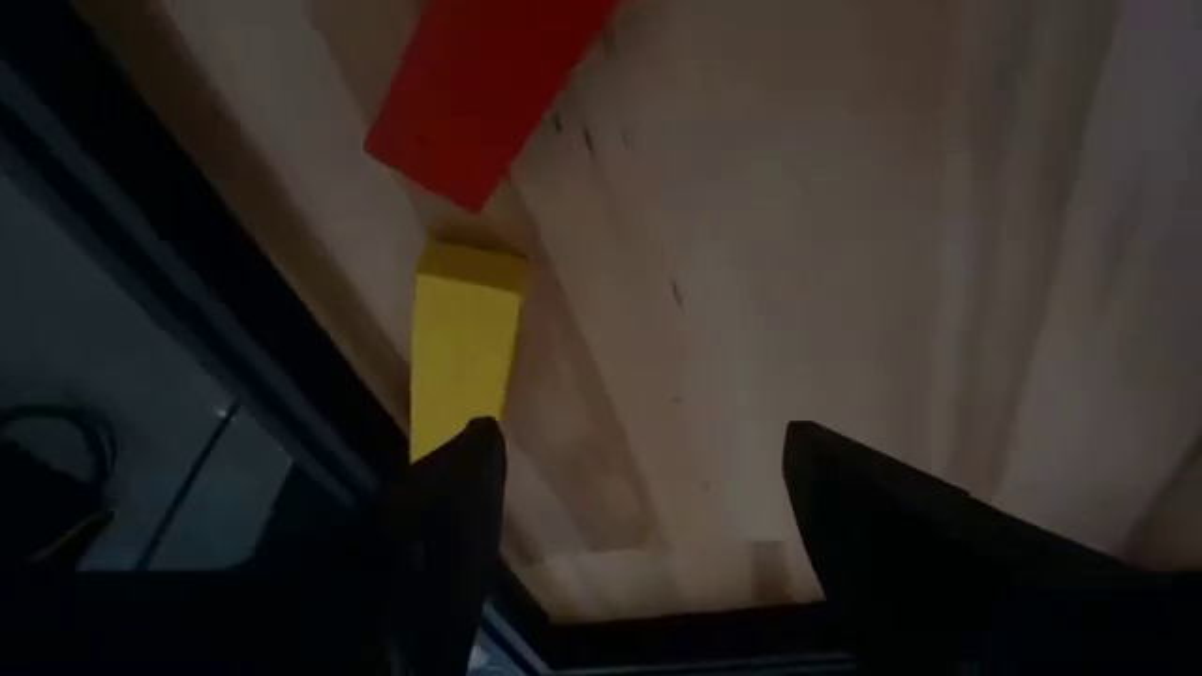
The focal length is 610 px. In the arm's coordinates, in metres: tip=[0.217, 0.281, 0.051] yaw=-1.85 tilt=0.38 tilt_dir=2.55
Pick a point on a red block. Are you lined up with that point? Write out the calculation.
Red block: pixel (485, 85)
Spot straight below the gripper: (673, 287)
Offset right in the picture ~ -0.034 m
Offset up in the picture ~ 0.053 m
Picture right, in the arm's axes = (cos(yaw), sin(yaw)) = (cos(-1.85), sin(-1.85)) = (-0.276, -0.961)
Picture up, in the arm's axes = (-sin(yaw), cos(yaw)) = (0.961, -0.276)
Move = offset right * picture right + offset up * picture up = -0.034 * (-0.276, -0.961) + 0.053 * (0.961, -0.276) = (0.060, 0.018) m
Goal = tip + move = (0.217, 0.281) + (0.060, 0.018) = (0.277, 0.299) m
Length of the move = sqrt(0.060**2 + 0.018**2) = 0.063 m
Lined up (within 0.02 m)? 0.063 >= 0.02, so no
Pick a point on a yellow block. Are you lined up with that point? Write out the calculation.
Yellow block: pixel (466, 348)
Spot straight below the gripper: (673, 287)
Offset right in the picture ~ -0.048 m
Offset up in the picture ~ -0.010 m
Picture right, in the arm's axes = (cos(yaw), sin(yaw)) = (cos(-1.85), sin(-1.85)) = (-0.276, -0.961)
Picture up, in the arm's axes = (-sin(yaw), cos(yaw)) = (0.961, -0.276)
Move = offset right * picture right + offset up * picture up = -0.048 * (-0.276, -0.961) + (-0.010) * (0.961, -0.276) = (0.004, 0.049) m
Goal = tip + move = (0.217, 0.281) + (0.004, 0.049) = (0.221, 0.330) m
Length of the move = sqrt(0.004**2 + 0.049**2) = 0.049 m
Lined up (within 0.02 m)? 0.049 >= 0.02, so no
